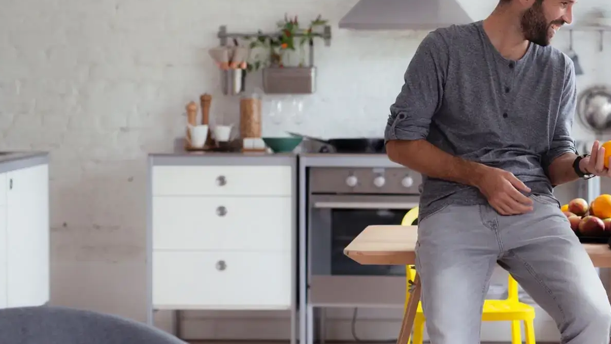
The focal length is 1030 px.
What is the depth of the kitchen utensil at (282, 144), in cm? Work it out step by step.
Endpoints: (264, 142), (302, 140)
Physical size ≈ 17.7 cm
Size in pixels = √((302 − 264)² + (142 − 140)²) = 38 px
Distance from the camera = focal length × physical size / size in pixels = 1030 × 17.7 / 38 = 479.8 cm
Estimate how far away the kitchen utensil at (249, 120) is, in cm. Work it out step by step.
Endpoints: (250, 96), (250, 138)
Physical size ≈ 20.2 cm
Size in pixels = 138 − 96 = 42 px
Distance from the camera = focal length × physical size / size in pixels = 1030 × 20.2 / 42 = 495.4 cm
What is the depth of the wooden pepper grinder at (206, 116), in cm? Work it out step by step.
Endpoints: (207, 93), (208, 144)
Physical size ≈ 25.1 cm
Size in pixels = √((208 − 207)² + (144 − 93)²) = 51 px
Distance from the camera = focal length × physical size / size in pixels = 1030 × 25.1 / 51 = 506.9 cm
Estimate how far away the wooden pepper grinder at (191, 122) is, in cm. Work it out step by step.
Endpoints: (191, 100), (191, 139)
Physical size ≈ 18.5 cm
Size in pixels = 139 − 100 = 39 px
Distance from the camera = focal length × physical size / size in pixels = 1030 × 18.5 / 39 = 488.6 cm
